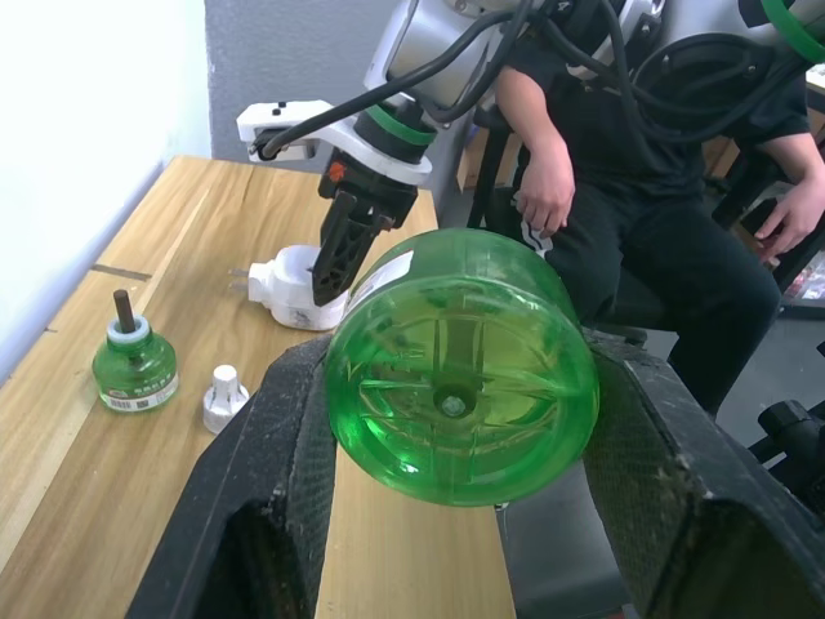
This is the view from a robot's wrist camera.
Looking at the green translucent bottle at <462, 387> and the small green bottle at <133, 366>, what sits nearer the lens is the green translucent bottle.
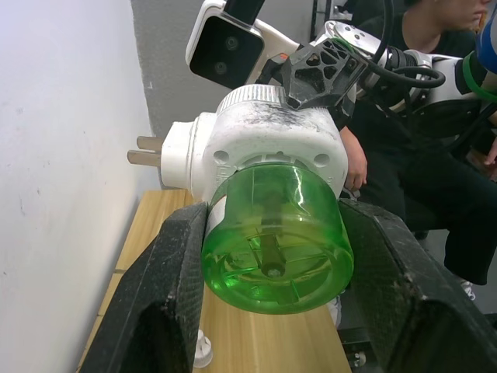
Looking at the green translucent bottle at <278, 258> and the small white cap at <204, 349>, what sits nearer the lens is the green translucent bottle.
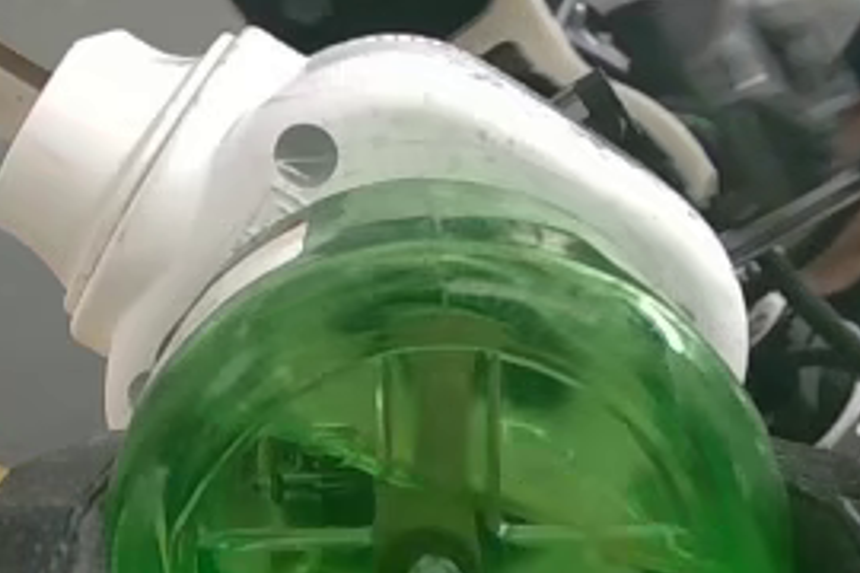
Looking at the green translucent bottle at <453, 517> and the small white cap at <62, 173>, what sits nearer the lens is the green translucent bottle.
